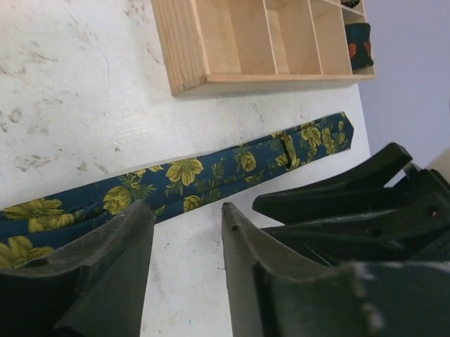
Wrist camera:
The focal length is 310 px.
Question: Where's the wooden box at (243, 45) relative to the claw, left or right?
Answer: right

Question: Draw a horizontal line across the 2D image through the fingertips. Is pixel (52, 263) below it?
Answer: yes

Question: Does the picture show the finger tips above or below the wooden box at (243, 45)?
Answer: below

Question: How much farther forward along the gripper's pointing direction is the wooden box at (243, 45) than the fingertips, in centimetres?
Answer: about 25.6 centimetres

